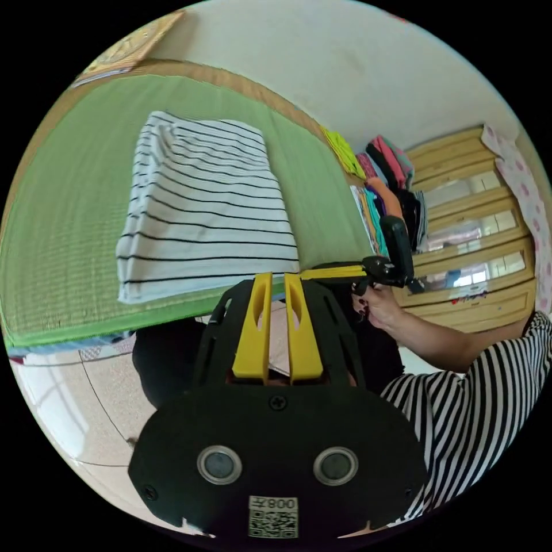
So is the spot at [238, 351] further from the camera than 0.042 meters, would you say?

yes

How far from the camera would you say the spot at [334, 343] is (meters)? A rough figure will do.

0.07 meters

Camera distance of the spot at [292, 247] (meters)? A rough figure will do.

0.25 meters

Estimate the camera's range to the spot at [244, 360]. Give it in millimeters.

66 millimeters

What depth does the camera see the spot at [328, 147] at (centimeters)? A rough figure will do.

62 centimeters

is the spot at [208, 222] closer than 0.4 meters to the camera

yes

